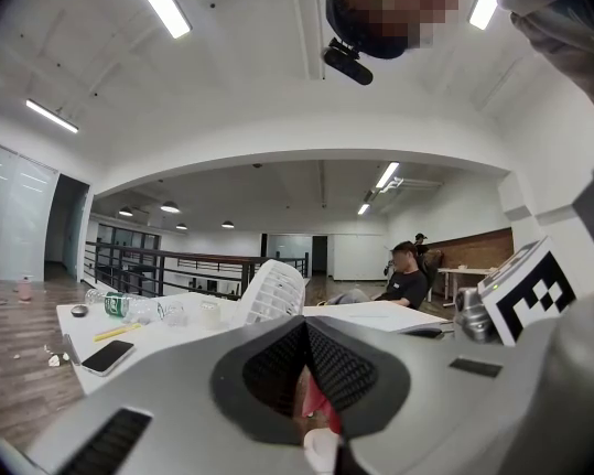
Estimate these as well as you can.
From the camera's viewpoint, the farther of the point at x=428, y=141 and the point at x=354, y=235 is the point at x=354, y=235.
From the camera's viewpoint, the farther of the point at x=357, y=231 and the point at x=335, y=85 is the point at x=357, y=231.
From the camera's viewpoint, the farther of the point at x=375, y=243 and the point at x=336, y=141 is the point at x=375, y=243.
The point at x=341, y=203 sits 18.7 feet from the camera.
